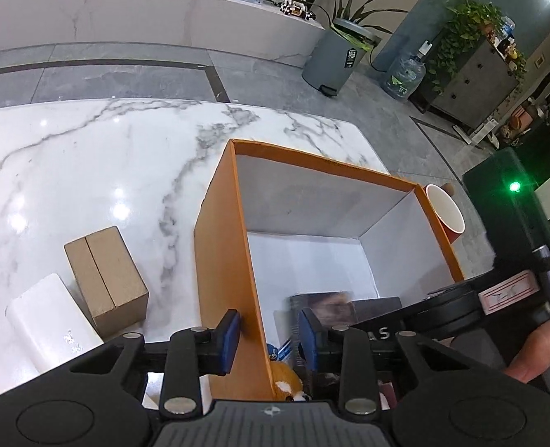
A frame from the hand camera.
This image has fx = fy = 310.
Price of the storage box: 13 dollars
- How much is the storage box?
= The storage box costs 13 dollars.
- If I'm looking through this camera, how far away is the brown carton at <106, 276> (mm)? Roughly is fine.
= 167
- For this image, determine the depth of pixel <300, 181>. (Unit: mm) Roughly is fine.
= 243
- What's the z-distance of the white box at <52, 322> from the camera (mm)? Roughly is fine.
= 153
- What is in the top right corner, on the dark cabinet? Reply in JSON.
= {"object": "leafy green plant"}
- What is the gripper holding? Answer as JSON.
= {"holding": null}
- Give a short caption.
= Black gripper over an open box
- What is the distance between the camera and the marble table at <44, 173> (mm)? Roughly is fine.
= 230
